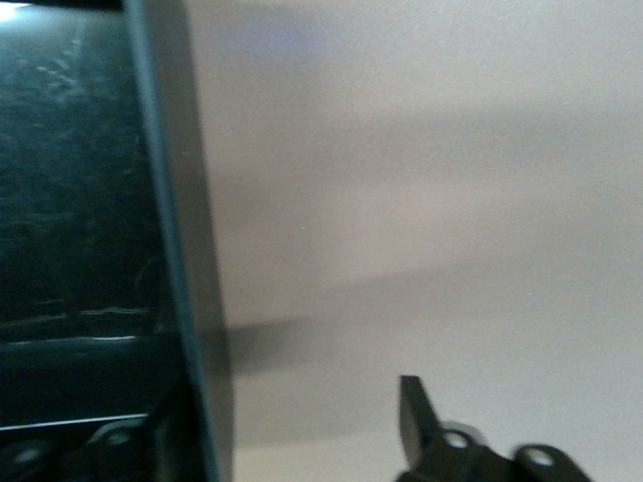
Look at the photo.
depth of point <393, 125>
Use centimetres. Estimated at 20.1 cm.
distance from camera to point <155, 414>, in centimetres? The camera is 12.5 cm from point <155, 414>.
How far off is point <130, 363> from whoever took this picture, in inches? Close to 8.3 in.
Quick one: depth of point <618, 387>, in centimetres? It's roughly 28.1 cm from the lens.
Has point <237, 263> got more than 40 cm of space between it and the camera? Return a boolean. false
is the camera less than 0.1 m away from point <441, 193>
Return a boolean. false
